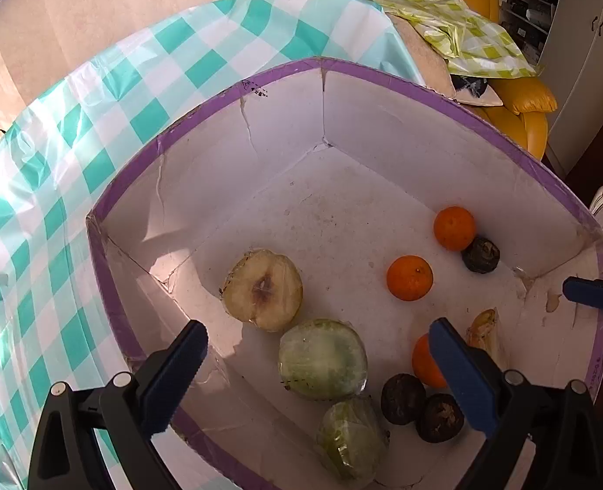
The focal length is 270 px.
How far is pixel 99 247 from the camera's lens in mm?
130

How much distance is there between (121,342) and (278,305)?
0.115 metres

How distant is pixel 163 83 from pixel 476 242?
46.8cm

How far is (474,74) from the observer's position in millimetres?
620

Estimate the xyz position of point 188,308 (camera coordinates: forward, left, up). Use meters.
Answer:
(0.223, 0.102, -0.057)

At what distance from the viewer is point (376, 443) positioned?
0.137m

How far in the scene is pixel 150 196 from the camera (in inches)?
7.11

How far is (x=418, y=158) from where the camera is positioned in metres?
0.226

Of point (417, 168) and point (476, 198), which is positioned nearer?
point (476, 198)

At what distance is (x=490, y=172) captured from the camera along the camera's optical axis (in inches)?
6.89

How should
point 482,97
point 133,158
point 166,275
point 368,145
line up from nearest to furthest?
1. point 133,158
2. point 166,275
3. point 368,145
4. point 482,97

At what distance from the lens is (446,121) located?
17.9 centimetres

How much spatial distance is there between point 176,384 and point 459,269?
0.242 m

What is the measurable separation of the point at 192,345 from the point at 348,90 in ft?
0.786

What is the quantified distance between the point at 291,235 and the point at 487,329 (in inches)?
7.27

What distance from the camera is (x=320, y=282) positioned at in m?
0.228

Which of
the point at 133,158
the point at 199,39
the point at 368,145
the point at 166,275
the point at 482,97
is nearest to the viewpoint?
the point at 133,158

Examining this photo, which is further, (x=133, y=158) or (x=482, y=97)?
(x=482, y=97)

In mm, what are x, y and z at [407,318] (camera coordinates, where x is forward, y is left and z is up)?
(207, -88, -62)

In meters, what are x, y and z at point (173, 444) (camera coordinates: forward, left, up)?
(0.166, 0.115, -0.171)

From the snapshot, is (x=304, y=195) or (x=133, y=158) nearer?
(x=133, y=158)

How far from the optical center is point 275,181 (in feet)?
0.914

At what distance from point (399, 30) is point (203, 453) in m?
0.885
